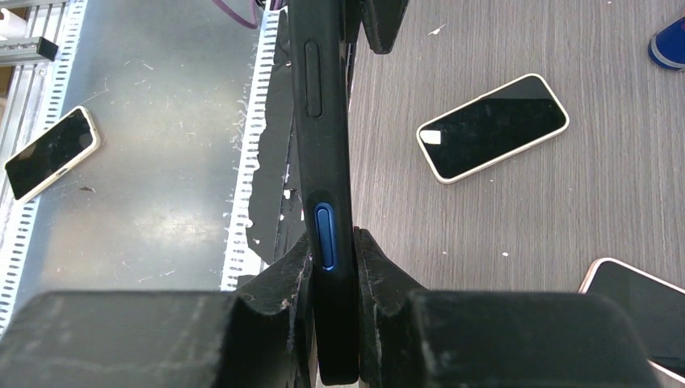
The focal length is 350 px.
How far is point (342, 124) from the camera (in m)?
0.089
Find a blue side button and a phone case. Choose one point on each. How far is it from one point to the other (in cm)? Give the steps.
Blue side button: at (324, 217), depth ≈ 9.4 cm
Phone case: at (51, 179), depth ≈ 52.4 cm
Gap across the image ≈ 44.1 cm
Depth gap = 52.4 − 9.4 = 43.0 cm
Straight-line distance = √(gap across the image² + depth gap²) = √(44.1² + 43.0²) = 61.6 cm
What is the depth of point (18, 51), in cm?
56.6
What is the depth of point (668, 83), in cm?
36.1
